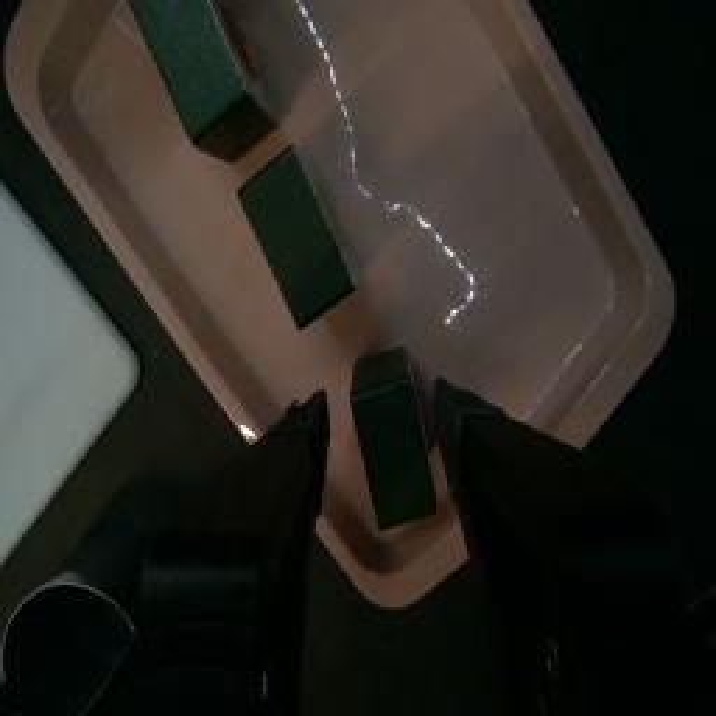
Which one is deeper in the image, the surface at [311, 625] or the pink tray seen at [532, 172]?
The surface at [311, 625]

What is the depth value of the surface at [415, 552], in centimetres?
17.5 centimeters

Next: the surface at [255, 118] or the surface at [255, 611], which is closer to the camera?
The surface at [255, 611]

